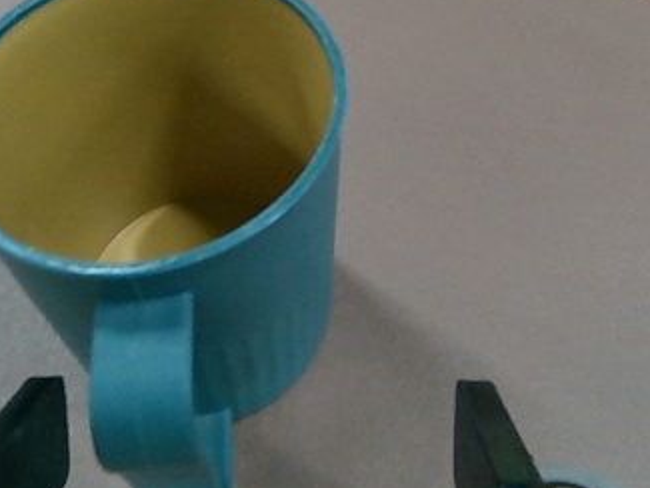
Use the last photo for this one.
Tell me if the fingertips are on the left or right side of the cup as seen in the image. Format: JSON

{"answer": "right"}

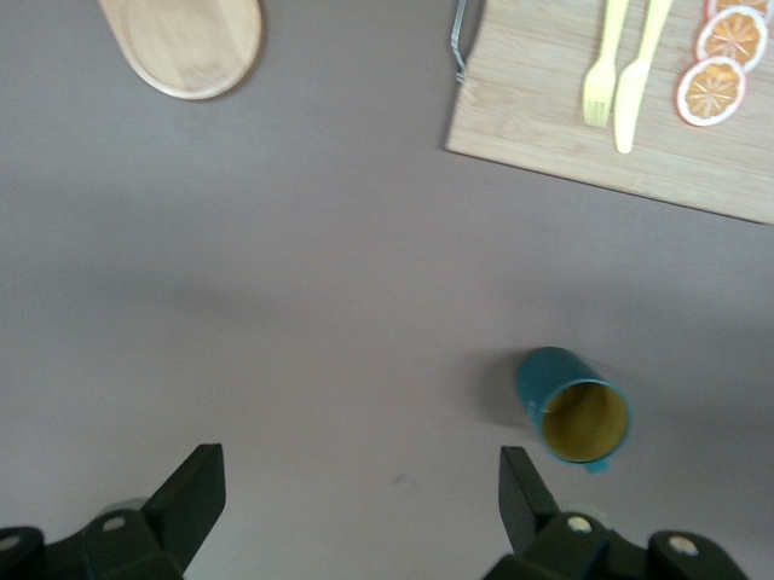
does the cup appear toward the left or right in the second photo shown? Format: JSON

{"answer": "right"}

